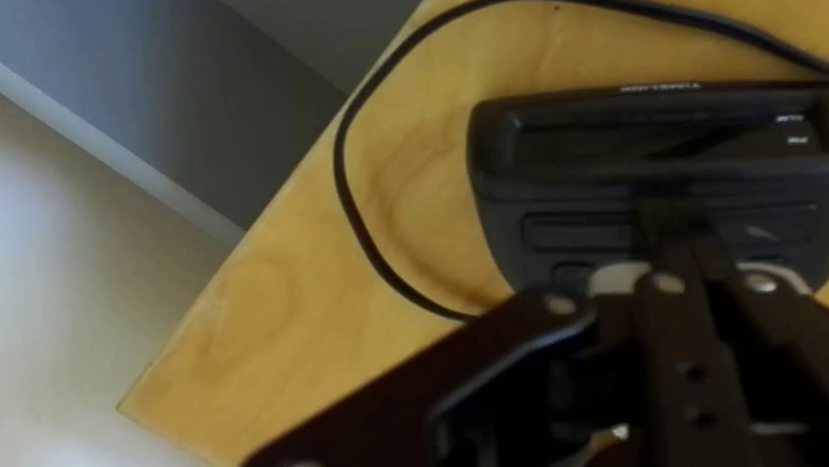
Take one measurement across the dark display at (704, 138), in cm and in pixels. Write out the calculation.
Actual size ≈ 7.6 cm
Edges: (513, 147), (816, 133)
Size in the image = sqrt((816 - 513)^2 + (147 - 133)^2) = 303 px
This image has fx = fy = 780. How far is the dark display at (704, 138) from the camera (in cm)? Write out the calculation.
Distance from the camera = focal length * actual size / size in the image = 780 * 7.6 / 303 = 19.6 cm
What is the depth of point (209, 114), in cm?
37.3
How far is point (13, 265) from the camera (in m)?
0.354
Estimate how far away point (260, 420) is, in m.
0.285
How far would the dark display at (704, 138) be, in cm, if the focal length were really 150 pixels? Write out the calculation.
Distance from the camera = focal length * actual size / size in the image = 150 * 7.6 / 303 = 3.8 cm
